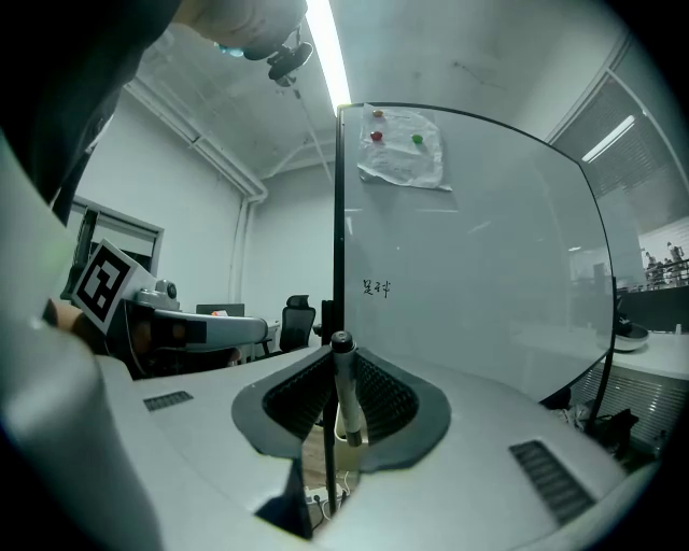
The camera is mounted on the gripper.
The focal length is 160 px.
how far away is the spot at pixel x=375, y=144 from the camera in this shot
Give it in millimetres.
326 millimetres
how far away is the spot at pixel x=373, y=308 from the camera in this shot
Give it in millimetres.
284 millimetres
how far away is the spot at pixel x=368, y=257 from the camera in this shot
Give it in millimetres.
296 millimetres
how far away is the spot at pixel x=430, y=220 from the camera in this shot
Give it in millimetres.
293 millimetres
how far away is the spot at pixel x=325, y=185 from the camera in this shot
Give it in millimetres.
2475 millimetres
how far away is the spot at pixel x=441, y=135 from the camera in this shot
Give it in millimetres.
313 millimetres
